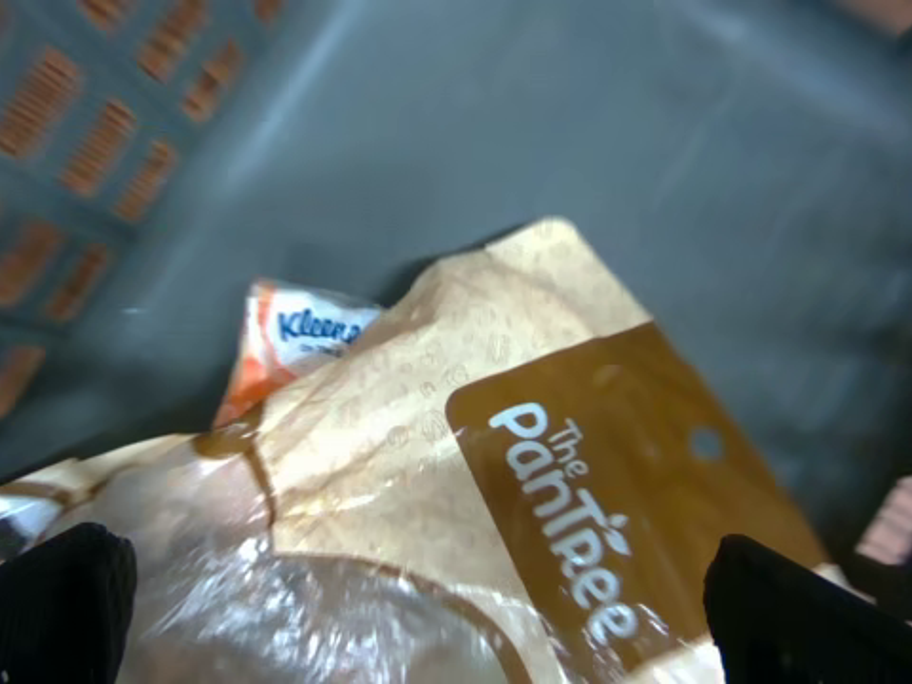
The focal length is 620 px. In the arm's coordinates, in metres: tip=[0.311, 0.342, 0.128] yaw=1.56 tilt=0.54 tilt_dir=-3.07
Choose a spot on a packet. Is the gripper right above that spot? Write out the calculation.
Packet: at (303, 325)
Spot straight below the gripper: (417, 511)
Offset right in the image ≈ -0.033 m
Offset up in the image ≈ 0.046 m
Image right, in the arm's axes = (cos(yaw), sin(yaw)) = (cos(1.56), sin(1.56)) = (0.011, 1.000)
Image up, in the arm's axes = (-sin(yaw), cos(yaw)) = (-1.000, 0.011)
Move = offset right × image right + offset up × image up = -0.033 × (0.011, 1.000) + 0.046 × (-1.000, 0.011) = (-0.046, -0.032) m
New position = tip + move = (0.311, 0.342) + (-0.046, -0.032) = (0.265, 0.310) m
Length of the move = √((-0.046)² + (-0.032)²) = 0.056 m
Lined up (within 0.02 m)? 0.056 ≥ 0.02, so no
